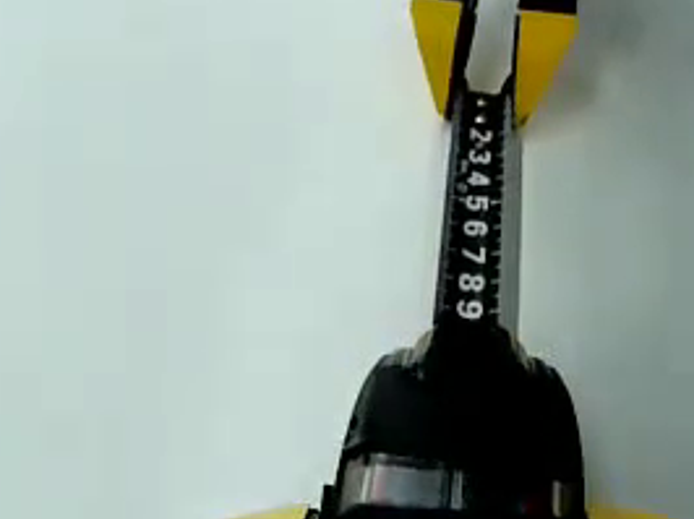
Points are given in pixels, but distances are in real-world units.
What is the direct line distance between the spot at pixel (640, 215) and the spot at pixel (58, 348)? Reply in plain English.
A string stretched from the spot at pixel (640, 215) to the spot at pixel (58, 348) would measure 0.24 meters.
Depth check: is the spot at pixel (58, 348) in front of the spot at pixel (58, 32) from the camera's point of view? (Y/N)
Y.
Estimate the camera's range to the spot at pixel (679, 486). Reply in plain English.
The distance from the camera to the spot at pixel (679, 486) is 0.14 meters.
Out of the spot at pixel (194, 512) and the spot at pixel (476, 63), which one is the farther away? Reply in plain English.
In this photo, of the spot at pixel (194, 512) and the spot at pixel (476, 63), the more distant one is the spot at pixel (476, 63).
Let me check the distance from the spot at pixel (679, 486) to the spot at pixel (476, 63). Reply in plain English.
The vector from the spot at pixel (679, 486) to the spot at pixel (476, 63) has a length of 0.19 meters.
What's the camera's distance to the spot at pixel (640, 215)? Reply in plain English.
Looking through the camera, the spot at pixel (640, 215) is about 0.19 meters away.
From where this photo was taken, how far away is the spot at pixel (421, 249)? Reply in plain English.
The depth at the spot at pixel (421, 249) is 0.20 meters.
